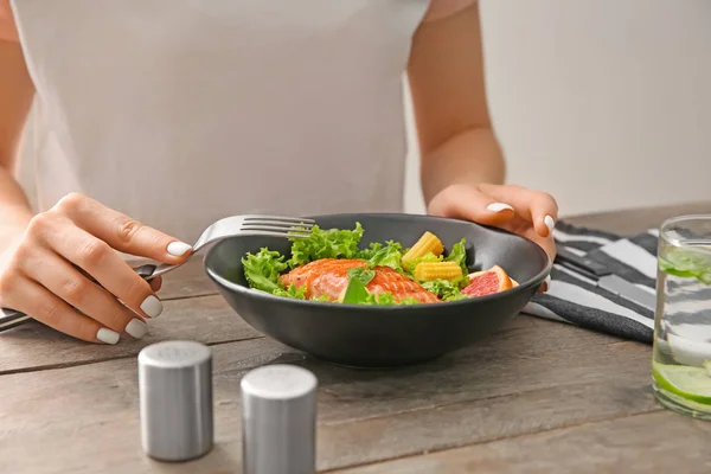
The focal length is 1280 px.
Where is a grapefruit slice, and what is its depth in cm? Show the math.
Position in the image: (487, 282)
Edges: (462, 289), (508, 277)
Apparent span = √((508 - 462)² + (289 - 277)²) = 48 px
Physical span ≈ 3.2 cm
Depth = focal length · physical span / apparent span = 1280 · 3.2 / 48 = 85.3 cm
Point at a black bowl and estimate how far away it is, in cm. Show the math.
Position in the image: (388, 320)
Edges: (231, 306), (539, 284)
Apparent span = √((539 - 231)² + (306 - 284)²) = 309 px
Physical span ≈ 18.5 cm
Depth = focal length · physical span / apparent span = 1280 · 18.5 / 309 = 76.6 cm
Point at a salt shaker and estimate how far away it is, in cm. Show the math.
Position in the image: (175, 399)
Edges: (174, 341), (177, 460)
Apparent span = √((177 - 174)² + (460 - 341)²) = 119 px
Physical span ≈ 6.4 cm
Depth = focal length · physical span / apparent span = 1280 · 6.4 / 119 = 68.8 cm
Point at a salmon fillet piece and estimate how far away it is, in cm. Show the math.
Position in the image: (338, 281)
Edges: (282, 275), (436, 295)
Apparent span = √((436 - 282)² + (295 - 275)²) = 155 px
Physical span ≈ 10.1 cm
Depth = focal length · physical span / apparent span = 1280 · 10.1 / 155 = 83.4 cm
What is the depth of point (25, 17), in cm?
106.2
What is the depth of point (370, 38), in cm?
116.2
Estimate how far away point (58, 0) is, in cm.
106.4
